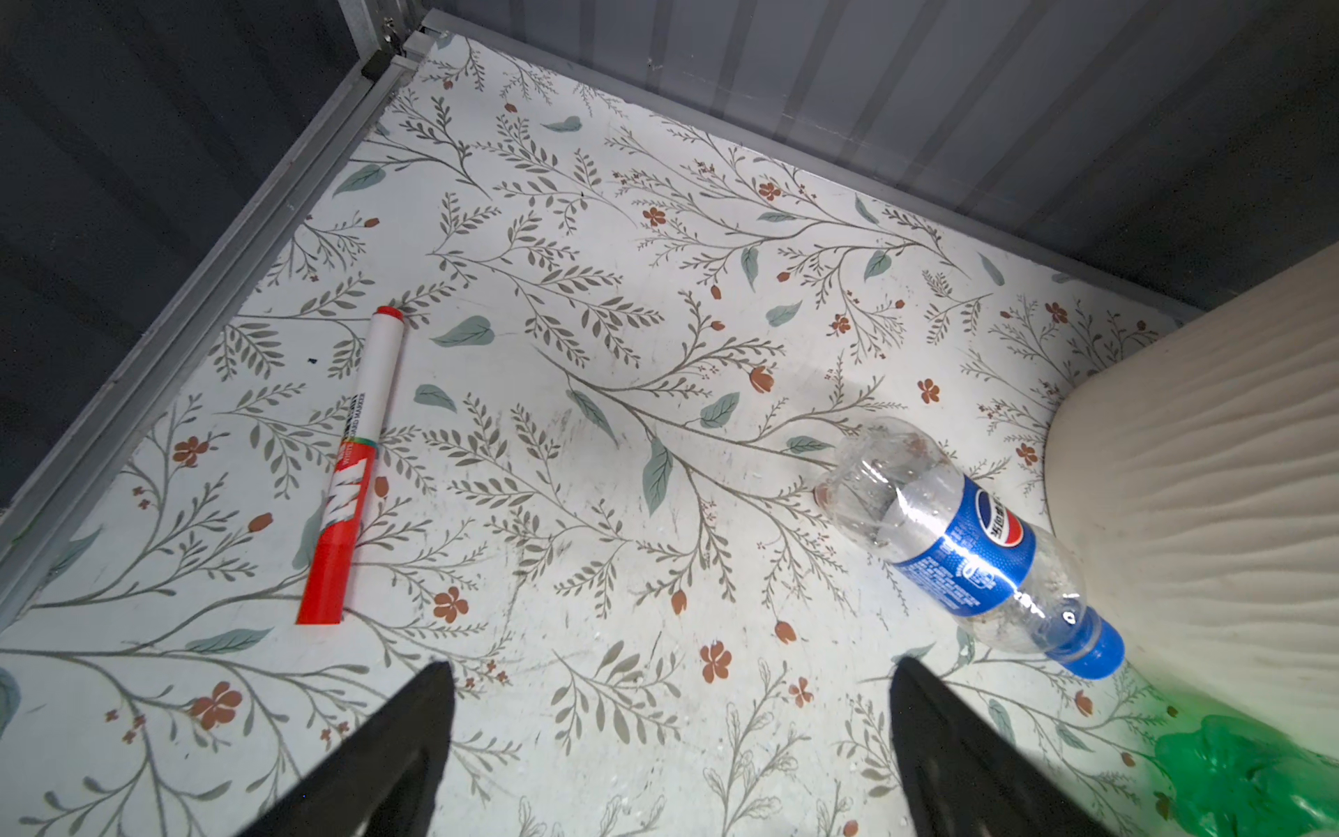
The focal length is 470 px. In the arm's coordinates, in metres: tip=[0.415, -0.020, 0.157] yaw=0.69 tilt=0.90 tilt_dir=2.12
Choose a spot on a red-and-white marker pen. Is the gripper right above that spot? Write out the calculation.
Red-and-white marker pen: at (323, 597)
Spot straight below the gripper: (611, 664)
Gap right in the picture ~ -0.123 m
Gap up in the picture ~ 0.027 m
Picture right, in the arm's axes = (cos(yaw), sin(yaw)) = (cos(0.69), sin(0.69)) = (0.771, 0.637)
Picture up, in the arm's axes = (-sin(yaw), cos(yaw)) = (-0.637, 0.771)
Move = gap right * picture right + gap up * picture up = -0.123 * (0.771, 0.637) + 0.027 * (-0.637, 0.771) = (-0.112, -0.058) m
New position = tip + move = (0.415, -0.020) + (-0.112, -0.058) = (0.303, -0.078) m
Distance to move = sqrt((-0.112)**2 + (-0.058)**2) = 0.126 m
Lined up (within 0.02 m)? 0.126 >= 0.02, so no
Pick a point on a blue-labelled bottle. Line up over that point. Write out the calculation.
Blue-labelled bottle: at (895, 495)
Spot straight below the gripper: (611, 664)
Gap right in the picture ~ 0.127 m
Gap up in the picture ~ 0.068 m
Picture right, in the arm's axes = (cos(yaw), sin(yaw)) = (cos(0.69), sin(0.69)) = (0.771, 0.637)
Picture up, in the arm's axes = (-sin(yaw), cos(yaw)) = (-0.637, 0.771)
Move = gap right * picture right + gap up * picture up = 0.127 * (0.771, 0.637) + 0.068 * (-0.637, 0.771) = (0.055, 0.133) m
New position = tip + move = (0.415, -0.020) + (0.055, 0.133) = (0.470, 0.113) m
Distance to move = sqrt(0.055**2 + 0.133**2) = 0.144 m
Already lined up (within 0.02 m)? 0.144 >= 0.02, so no
